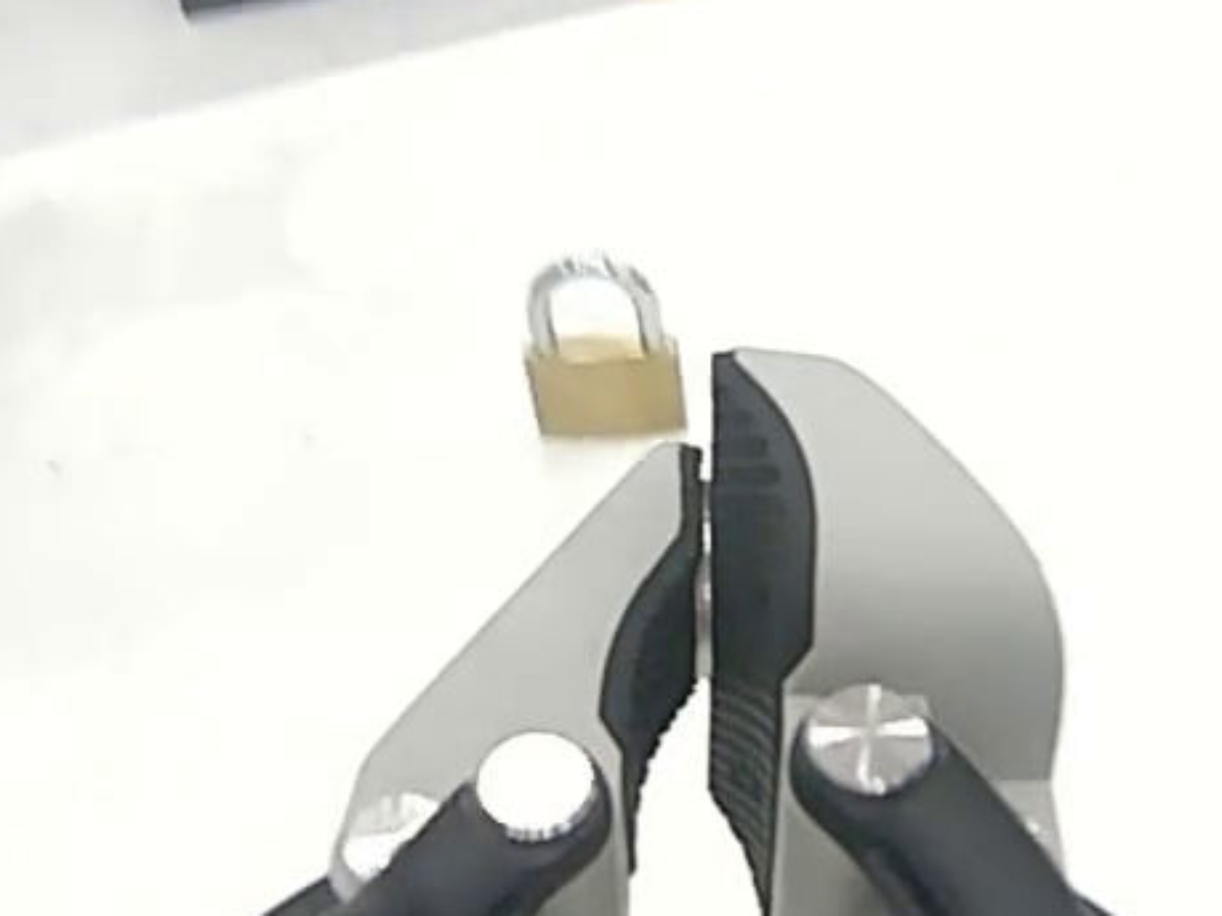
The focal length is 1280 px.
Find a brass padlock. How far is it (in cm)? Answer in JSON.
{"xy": [595, 382], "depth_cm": 36.6}
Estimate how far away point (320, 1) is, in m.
2.181
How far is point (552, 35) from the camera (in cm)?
56.5
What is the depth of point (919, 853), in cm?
7.9
